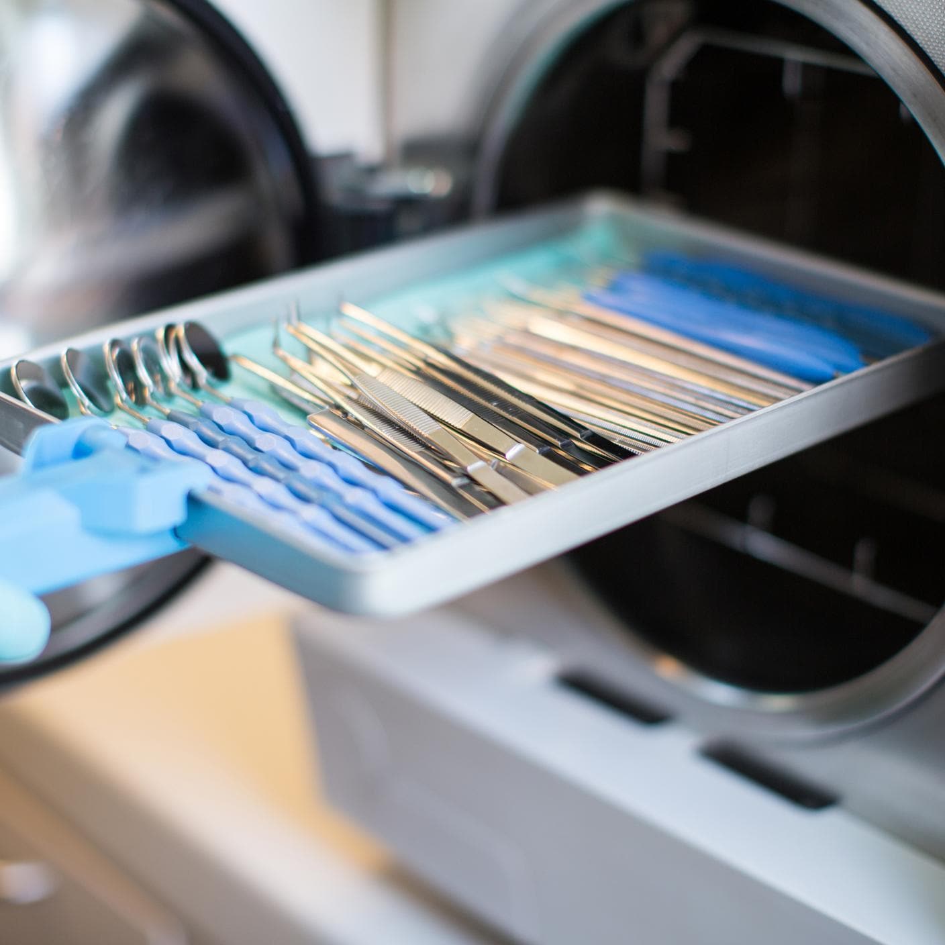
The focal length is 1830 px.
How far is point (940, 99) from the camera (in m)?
0.698
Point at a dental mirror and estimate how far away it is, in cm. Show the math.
Pixel: (124, 372)
Edge pixels: (111, 340), (138, 405)
Size in pixels = √((138 - 111)² + (405 - 340)²) = 70 px
True size ≈ 2.8 cm
Depth = focal length × true size / size in pixels = 1830 × 2.8 / 70 = 73.2 cm
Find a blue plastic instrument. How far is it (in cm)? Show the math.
Pixel: (791, 301)
Edge pixels: (643, 258), (924, 343)
Size in pixels = √((924 - 643)² + (343 - 258)²) = 294 px
True size ≈ 12.9 cm
Depth = focal length × true size / size in pixels = 1830 × 12.9 / 294 = 80.3 cm
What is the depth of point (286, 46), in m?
0.842
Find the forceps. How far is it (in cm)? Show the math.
Pixel: (503, 396)
Edge pixels: (344, 303), (625, 458)
Size in pixels = √((625 - 344)² + (458 - 303)²) = 321 px
True size ≈ 12.1 cm
Depth = focal length × true size / size in pixels = 1830 × 12.1 / 321 = 69.0 cm
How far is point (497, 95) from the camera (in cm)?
87.2
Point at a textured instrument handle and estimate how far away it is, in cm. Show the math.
Pixel: (261, 486)
Edge pixels: (150, 421), (372, 550)
Size in pixels = √((372 - 150)² + (550 - 421)²) = 257 px
True size ≈ 8.8 cm
Depth = focal length × true size / size in pixels = 1830 × 8.8 / 257 = 62.7 cm
